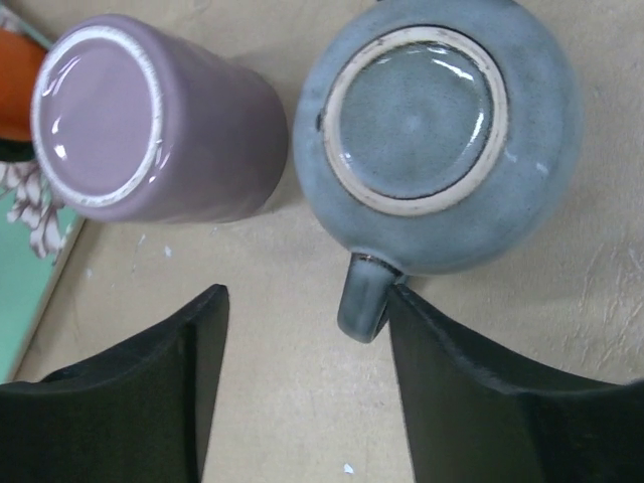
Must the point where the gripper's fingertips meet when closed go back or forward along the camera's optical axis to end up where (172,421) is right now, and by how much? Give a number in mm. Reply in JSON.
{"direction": "back", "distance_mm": 61}

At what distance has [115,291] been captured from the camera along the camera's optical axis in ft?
0.944

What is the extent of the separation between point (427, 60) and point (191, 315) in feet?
0.308

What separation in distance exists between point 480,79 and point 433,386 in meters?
0.081

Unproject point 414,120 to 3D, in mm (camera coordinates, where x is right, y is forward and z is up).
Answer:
(26, 127, 35)

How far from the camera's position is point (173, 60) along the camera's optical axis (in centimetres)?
16.2

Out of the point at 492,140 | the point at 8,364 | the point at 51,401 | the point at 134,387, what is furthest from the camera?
the point at 8,364

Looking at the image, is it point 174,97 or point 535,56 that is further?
point 174,97

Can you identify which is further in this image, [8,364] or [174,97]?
[8,364]

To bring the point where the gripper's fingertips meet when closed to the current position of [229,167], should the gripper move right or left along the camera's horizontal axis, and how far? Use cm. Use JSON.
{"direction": "left", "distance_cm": 3.6}

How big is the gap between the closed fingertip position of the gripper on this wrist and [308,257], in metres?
0.087

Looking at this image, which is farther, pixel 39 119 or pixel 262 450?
pixel 262 450

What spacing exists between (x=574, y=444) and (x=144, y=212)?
0.164 m

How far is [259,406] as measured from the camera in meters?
0.254

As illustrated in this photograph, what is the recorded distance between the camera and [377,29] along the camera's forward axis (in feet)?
0.424

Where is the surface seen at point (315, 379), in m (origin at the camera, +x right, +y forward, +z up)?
(-0.004, 0.239, -0.076)

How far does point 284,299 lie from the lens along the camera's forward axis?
243 millimetres

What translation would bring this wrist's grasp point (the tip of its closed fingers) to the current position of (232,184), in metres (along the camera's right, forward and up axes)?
(-0.036, 0.051, 0.044)

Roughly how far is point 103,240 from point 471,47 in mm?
258

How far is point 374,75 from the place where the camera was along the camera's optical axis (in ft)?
0.420

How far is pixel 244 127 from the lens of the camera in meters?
0.193

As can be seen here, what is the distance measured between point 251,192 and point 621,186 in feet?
0.539

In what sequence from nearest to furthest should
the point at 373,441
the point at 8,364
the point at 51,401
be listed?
the point at 51,401 < the point at 373,441 < the point at 8,364

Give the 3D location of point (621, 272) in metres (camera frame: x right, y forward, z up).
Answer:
(0.126, 0.184, -0.013)

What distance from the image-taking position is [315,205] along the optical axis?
0.489 feet

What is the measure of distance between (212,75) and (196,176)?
0.042m

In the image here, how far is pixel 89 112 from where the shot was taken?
6.87 inches
